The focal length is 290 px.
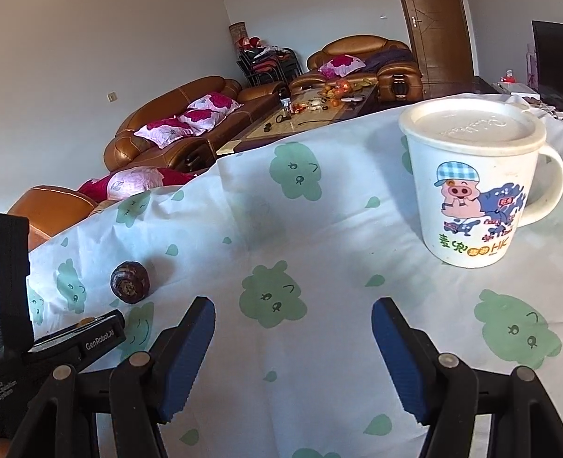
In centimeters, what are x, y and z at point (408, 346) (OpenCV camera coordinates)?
(3.8, 3.6, 7.6)

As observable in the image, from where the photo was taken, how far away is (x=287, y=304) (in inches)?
7.58

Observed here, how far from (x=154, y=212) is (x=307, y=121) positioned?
4.870ft

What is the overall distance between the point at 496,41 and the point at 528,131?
11.490 ft

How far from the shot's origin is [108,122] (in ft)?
7.425

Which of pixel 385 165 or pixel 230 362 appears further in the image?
pixel 385 165

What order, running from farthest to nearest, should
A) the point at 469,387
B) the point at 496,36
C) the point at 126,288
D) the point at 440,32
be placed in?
the point at 440,32 → the point at 496,36 → the point at 126,288 → the point at 469,387

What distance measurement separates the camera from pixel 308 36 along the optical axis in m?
3.453

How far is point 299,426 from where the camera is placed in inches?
4.80

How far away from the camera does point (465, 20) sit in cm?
252.0

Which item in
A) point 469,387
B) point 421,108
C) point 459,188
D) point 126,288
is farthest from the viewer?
point 126,288

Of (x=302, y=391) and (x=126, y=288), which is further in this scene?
(x=126, y=288)

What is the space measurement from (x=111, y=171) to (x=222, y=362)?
2.665 metres

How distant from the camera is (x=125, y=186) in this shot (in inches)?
47.20

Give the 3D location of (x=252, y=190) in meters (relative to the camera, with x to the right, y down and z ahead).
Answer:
(-0.026, -0.033, 0.250)

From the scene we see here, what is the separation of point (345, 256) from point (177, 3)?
4.133 m

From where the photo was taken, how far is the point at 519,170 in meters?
0.109

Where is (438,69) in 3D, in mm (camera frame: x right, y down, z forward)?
(2185, -2244, 3144)

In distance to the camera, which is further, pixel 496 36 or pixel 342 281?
pixel 496 36

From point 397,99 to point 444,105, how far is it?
3060 mm

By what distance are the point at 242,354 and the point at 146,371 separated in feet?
0.363

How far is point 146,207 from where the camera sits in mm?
270

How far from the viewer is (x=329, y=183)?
0.809ft
